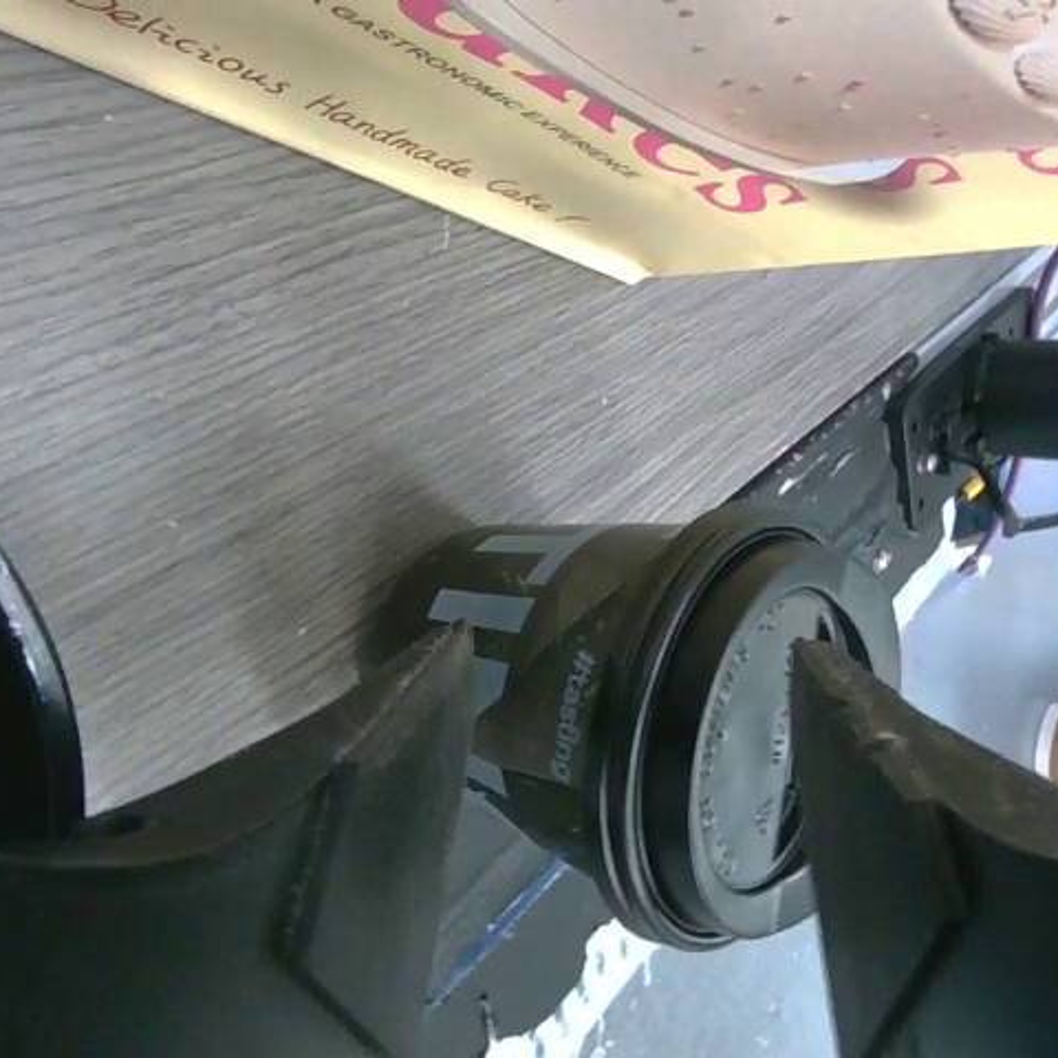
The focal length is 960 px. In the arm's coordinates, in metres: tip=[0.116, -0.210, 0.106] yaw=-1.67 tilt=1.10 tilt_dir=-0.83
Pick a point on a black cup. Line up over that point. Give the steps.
Black cup: pixel (640, 622)
Spot straight below the gripper: (281, 576)
Offset right in the picture ≈ 0.013 m
Offset up in the picture ≈ 0.001 m
Picture right, in the arm's axes = (cos(yaw), sin(yaw)) = (cos(-1.67), sin(-1.67)) = (-0.099, -0.995)
Picture up, in the arm's axes = (-sin(yaw), cos(yaw)) = (0.995, -0.099)
Move = offset right × picture right + offset up × picture up = 0.013 × (-0.099, -0.995) + 0.001 × (0.995, -0.099) = (0.000, -0.013) m
New position = tip + move = (0.116, -0.210) + (0.000, -0.013) = (0.116, -0.223) m
Length of the move = √(0.000² + (-0.013)²) = 0.013 m
Lined up before the move (within 0.02 m)? 0.013 < 0.02, so yes
